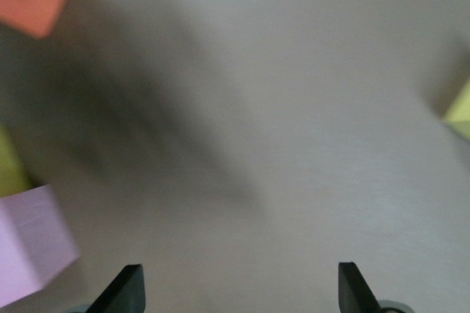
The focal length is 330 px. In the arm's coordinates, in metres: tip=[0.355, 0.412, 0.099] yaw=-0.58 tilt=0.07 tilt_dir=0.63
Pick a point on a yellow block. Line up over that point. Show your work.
Yellow block: pixel (8, 179)
Where the gripper would land: (246, 214)
Offset right in the picture ≈ -0.171 m
Offset up in the picture ≈ 0.035 m
Picture right, in the arm's axes = (cos(yaw), sin(yaw)) = (cos(-0.58), sin(-0.58)) = (0.836, -0.548)
Picture up, in the arm's axes = (-sin(yaw), cos(yaw)) = (0.548, 0.836)
Move = offset right · picture right + offset up · picture up = -0.171 · (0.836, -0.548) + 0.035 · (0.548, 0.836) = (-0.124, 0.123) m
New position = tip + move = (0.355, 0.412) + (-0.124, 0.123) = (0.231, 0.535) m
Length of the move = √((-0.124)² + 0.123²) = 0.175 m
Lined up to begin with (within 0.02 m)? 0.175 ≥ 0.02, so no
